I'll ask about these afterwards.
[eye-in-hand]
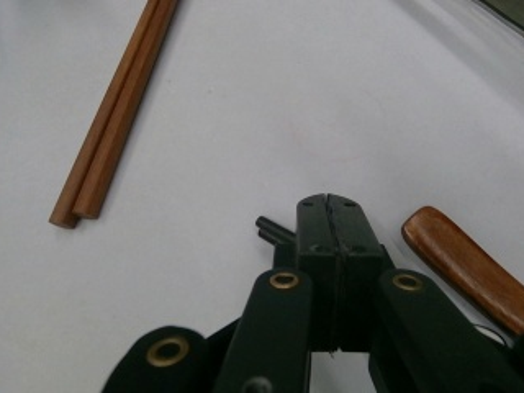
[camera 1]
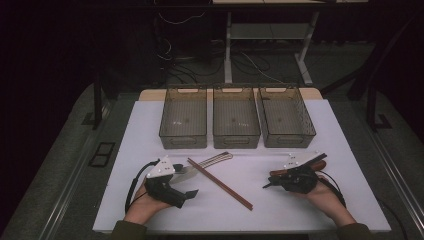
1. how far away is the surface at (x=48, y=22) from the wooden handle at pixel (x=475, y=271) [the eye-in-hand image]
243 millimetres
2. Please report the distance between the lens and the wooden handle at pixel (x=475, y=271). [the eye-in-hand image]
106 millimetres
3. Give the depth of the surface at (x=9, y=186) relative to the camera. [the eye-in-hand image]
159 millimetres
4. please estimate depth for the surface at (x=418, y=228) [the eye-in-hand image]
115 millimetres
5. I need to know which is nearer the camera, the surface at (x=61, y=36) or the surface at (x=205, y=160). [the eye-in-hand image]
the surface at (x=205, y=160)
